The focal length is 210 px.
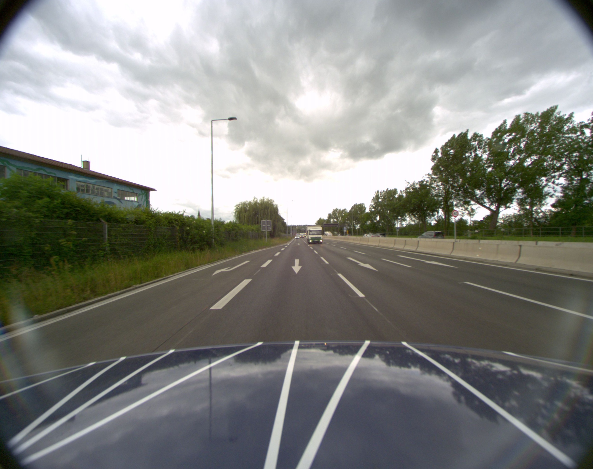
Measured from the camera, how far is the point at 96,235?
8727 mm

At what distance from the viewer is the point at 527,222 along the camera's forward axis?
109 feet

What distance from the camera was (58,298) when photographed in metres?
5.17

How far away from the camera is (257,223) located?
5230cm

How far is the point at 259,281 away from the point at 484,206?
4548 cm

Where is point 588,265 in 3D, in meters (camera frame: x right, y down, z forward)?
(8.82, 0.88, 6.32)

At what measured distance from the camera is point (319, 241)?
3613 cm

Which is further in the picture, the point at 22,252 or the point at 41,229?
the point at 41,229

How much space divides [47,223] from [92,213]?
5.05 feet

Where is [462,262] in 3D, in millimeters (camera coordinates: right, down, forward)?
(8110, 1258, 10245)

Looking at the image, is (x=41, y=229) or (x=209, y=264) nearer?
(x=41, y=229)

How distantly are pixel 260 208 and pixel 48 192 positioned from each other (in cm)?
4459

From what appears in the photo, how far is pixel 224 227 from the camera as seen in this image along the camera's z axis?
21876mm

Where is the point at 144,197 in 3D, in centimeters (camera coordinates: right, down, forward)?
(-2204, -559, 3005)

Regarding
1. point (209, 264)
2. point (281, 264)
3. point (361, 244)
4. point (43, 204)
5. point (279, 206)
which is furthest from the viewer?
point (279, 206)

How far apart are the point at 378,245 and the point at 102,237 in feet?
71.7

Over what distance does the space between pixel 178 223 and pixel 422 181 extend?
43420 millimetres

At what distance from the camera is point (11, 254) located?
5.73 meters

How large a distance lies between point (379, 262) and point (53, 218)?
1354 centimetres

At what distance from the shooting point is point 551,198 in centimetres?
2926

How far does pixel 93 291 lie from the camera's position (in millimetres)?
6294

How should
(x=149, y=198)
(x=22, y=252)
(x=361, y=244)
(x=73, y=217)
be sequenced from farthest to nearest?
(x=149, y=198) > (x=361, y=244) > (x=73, y=217) > (x=22, y=252)

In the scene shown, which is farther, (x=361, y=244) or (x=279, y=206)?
(x=279, y=206)
